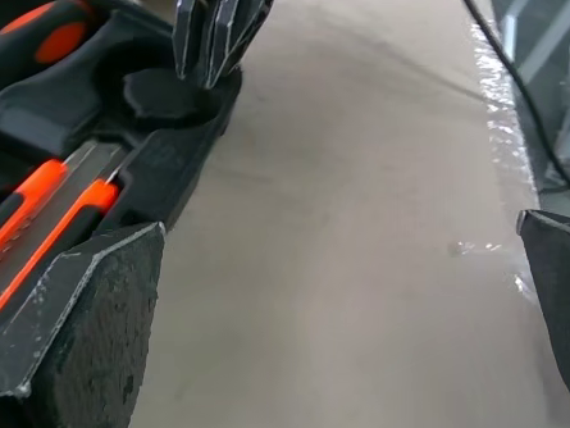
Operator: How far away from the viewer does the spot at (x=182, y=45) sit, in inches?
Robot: about 7.8 inches
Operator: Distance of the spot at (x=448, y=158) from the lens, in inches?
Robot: about 10.3 inches
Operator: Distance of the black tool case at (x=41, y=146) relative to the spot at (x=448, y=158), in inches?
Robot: about 7.5 inches
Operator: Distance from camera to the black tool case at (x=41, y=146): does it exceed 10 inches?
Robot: no
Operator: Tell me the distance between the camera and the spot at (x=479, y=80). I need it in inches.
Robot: about 12.6 inches
